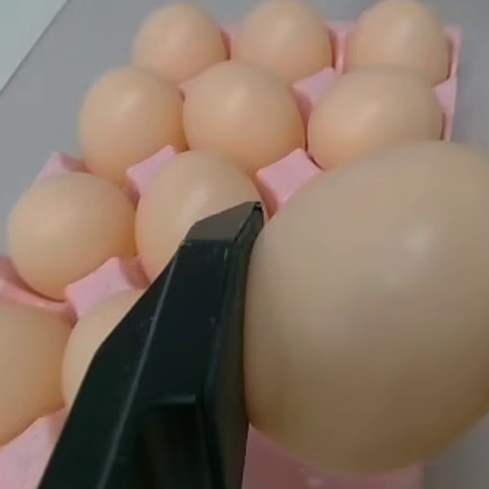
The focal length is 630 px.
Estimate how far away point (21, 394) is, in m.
0.147
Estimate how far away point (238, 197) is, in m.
0.173
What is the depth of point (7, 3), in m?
0.361
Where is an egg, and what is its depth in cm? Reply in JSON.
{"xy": [394, 300], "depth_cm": 7.5}
